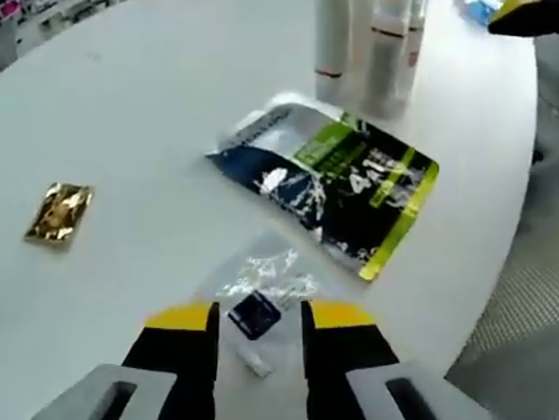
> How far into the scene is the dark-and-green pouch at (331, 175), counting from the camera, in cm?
Roughly 19.6 centimeters.
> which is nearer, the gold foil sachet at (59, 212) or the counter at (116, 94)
The gold foil sachet is closer to the camera.
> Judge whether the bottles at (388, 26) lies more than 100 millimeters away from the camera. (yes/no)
Yes
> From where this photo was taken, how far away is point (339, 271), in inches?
The camera is 6.4 inches from point (339, 271).
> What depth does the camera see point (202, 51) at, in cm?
That's 33.3 centimeters.
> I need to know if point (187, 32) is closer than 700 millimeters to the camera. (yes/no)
Yes
